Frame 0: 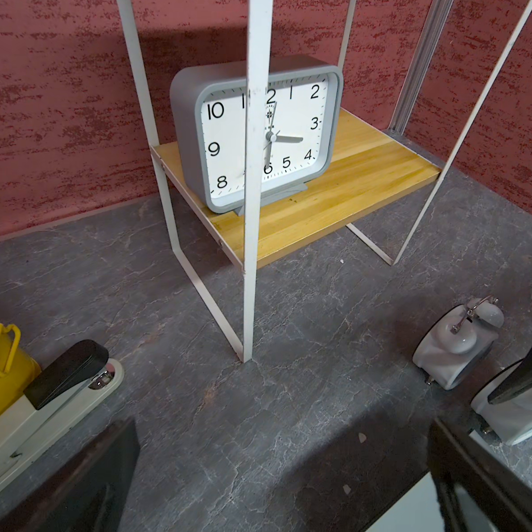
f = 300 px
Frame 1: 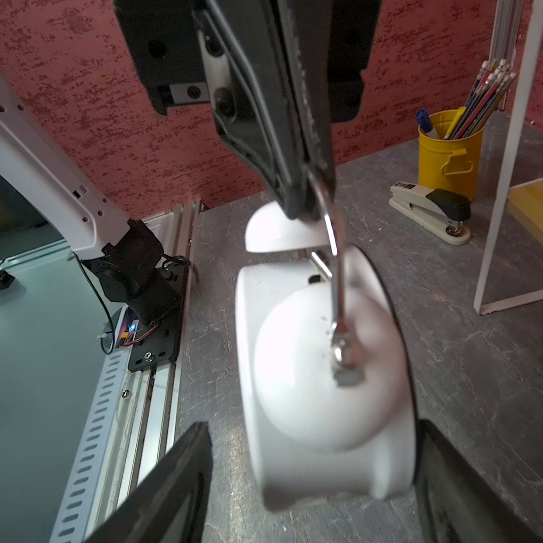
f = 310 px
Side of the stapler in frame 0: left.
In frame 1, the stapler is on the right.
